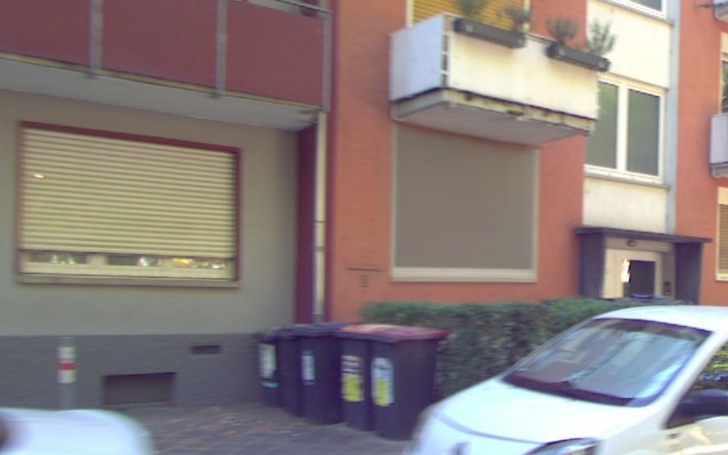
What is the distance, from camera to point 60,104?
1008cm

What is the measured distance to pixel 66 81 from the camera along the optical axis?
9.65m

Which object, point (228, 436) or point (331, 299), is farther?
point (331, 299)

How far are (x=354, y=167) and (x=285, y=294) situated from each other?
176cm

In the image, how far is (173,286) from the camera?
414 inches

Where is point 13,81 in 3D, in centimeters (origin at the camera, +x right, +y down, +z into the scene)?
(-344, -139, 976)

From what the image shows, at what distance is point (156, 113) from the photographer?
10.5 m

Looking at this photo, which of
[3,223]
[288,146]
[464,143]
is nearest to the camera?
[3,223]

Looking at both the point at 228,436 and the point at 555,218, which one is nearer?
the point at 228,436

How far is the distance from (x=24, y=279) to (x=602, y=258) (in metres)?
8.19

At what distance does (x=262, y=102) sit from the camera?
406 inches

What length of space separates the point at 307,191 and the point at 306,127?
0.75m

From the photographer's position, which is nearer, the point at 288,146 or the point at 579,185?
the point at 288,146

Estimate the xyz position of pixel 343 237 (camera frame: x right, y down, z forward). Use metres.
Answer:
(-0.23, 0.12, 11.08)

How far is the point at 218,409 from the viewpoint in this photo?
33.0 feet

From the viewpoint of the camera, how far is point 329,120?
11089 millimetres

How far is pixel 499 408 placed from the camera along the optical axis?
4.83 m

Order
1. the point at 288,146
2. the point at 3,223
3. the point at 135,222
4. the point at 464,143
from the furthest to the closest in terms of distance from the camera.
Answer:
the point at 464,143 → the point at 288,146 → the point at 135,222 → the point at 3,223

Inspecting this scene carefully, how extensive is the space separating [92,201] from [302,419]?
324cm

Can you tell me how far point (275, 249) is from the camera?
11.1 metres

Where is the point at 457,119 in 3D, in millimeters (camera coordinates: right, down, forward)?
(1250, -1386, 11627)

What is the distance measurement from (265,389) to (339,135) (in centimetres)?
314

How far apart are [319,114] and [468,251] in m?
2.79
